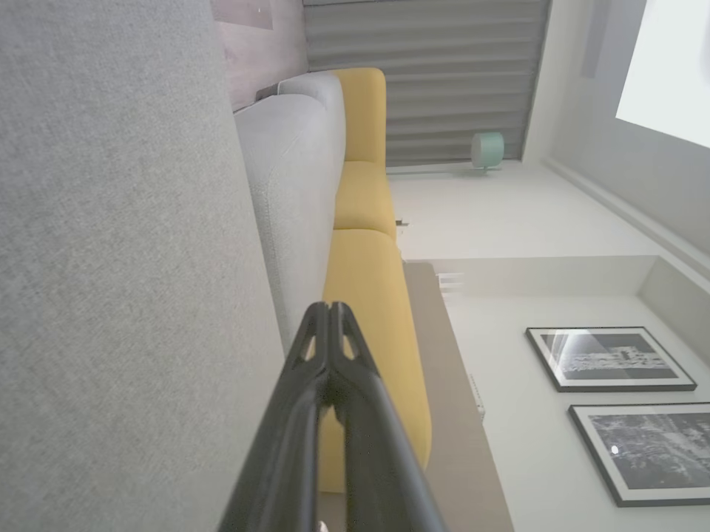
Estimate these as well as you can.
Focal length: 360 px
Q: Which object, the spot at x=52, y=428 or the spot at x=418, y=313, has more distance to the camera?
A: the spot at x=418, y=313
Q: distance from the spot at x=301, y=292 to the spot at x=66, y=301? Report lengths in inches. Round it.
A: 26 inches
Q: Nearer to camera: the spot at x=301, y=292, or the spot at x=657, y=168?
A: the spot at x=301, y=292
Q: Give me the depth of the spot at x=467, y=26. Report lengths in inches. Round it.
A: 128 inches
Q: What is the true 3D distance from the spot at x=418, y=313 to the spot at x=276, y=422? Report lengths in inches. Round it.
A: 67 inches
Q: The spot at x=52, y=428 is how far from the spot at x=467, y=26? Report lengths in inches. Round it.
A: 155 inches
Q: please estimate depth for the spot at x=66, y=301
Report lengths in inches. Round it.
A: 5 inches
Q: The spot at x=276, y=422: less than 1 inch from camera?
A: no
